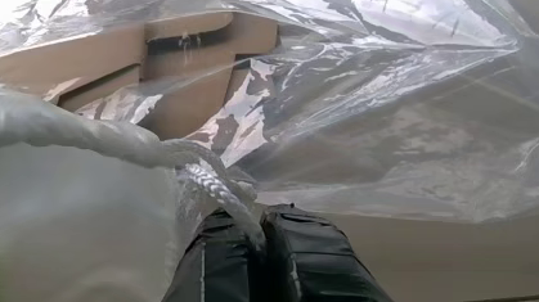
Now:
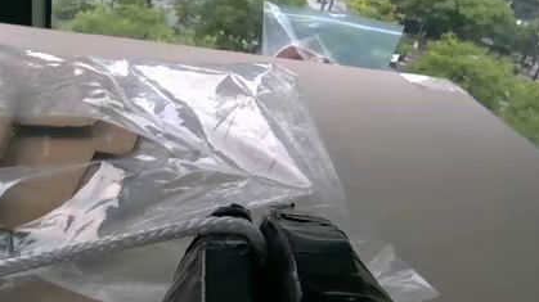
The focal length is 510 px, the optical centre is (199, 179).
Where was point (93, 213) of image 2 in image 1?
[254, 115]
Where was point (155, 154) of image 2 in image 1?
[306, 44]
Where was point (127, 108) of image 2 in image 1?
[263, 0]
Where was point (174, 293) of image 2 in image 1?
on the gripper
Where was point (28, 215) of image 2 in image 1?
[186, 127]
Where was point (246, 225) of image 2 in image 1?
on the gripper
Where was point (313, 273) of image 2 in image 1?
on the gripper
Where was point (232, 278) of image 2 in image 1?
on the gripper
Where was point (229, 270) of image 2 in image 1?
on the gripper
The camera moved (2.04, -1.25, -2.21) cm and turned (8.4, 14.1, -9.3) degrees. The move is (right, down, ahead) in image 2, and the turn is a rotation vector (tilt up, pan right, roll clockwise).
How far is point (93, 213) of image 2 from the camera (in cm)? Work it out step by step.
Match in image 1: (254, 115)
Lens distortion: small
Without the rotation = (254, 115) rotated by (-8.4, -14.1, 9.3) degrees = (132, 190)
Shift in x = 132 - 93 = 39 px
Pixels from centre = 132 - 199 = -67 px
Depth = (focal length * move right - pixels from centre * move ahead) / shift = (510 * 2.04 - (-67) * (-2.21)) / 39 = (1040.4 - 148.07) / 39 = 892.33 / 39 = 22.9 cm
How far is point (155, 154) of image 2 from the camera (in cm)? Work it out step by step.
Match in image 1: (306, 44)
Lens distortion: small
Without the rotation = (306, 44) rotated by (-8.4, -14.1, 9.3) degrees = (192, 132)
Shift in x = 192 - 155 = 37 px
Pixels from centre = 192 - 199 = -7 px
Depth = (focal length * move right - pixels from centre * move ahead) / shift = (510 * 2.04 - (-7) * (-2.21)) / 37 = (1040.4 - 15.47) / 37 = 1024.93 / 37 = 27.7 cm
